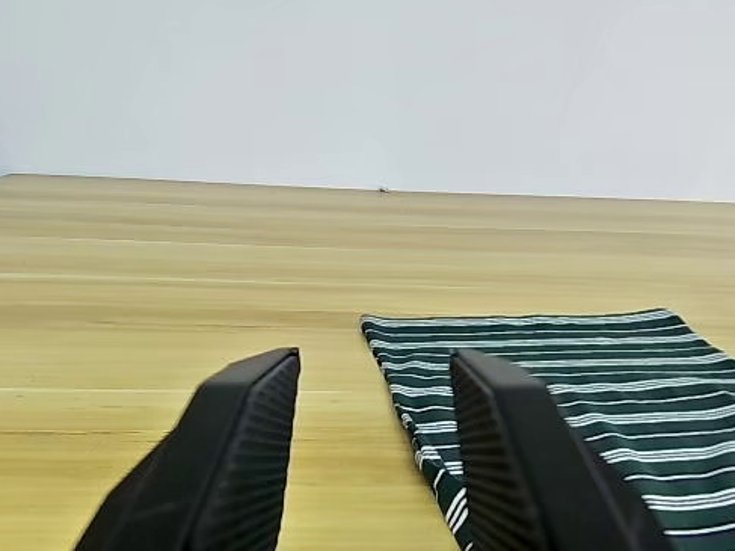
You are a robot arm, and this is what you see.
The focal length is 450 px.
Which object has the greater depth, the spot at (x=362, y=367) or the spot at (x=681, y=337)? Reply in plain English. Between the spot at (x=362, y=367) and the spot at (x=681, y=337), the greater distance from the camera belongs to the spot at (x=681, y=337).
Distance from camera: which is greater, the spot at (x=396, y=292) or the spot at (x=676, y=468)? Reply in plain English. In terms of distance to the camera, between the spot at (x=396, y=292) and the spot at (x=676, y=468) the larger belongs to the spot at (x=396, y=292).
For this image, determine the depth of the spot at (x=708, y=418). Reply in plain English. The depth of the spot at (x=708, y=418) is 292 millimeters.
The spot at (x=367, y=311) is it farther from camera than the spot at (x=604, y=415)? Return a boolean. True
Not the pixel distance, the real one: how far is the spot at (x=676, y=468) from the spot at (x=396, y=292)? Reply in plain English. The distance from the spot at (x=676, y=468) to the spot at (x=396, y=292) is 265 millimeters.
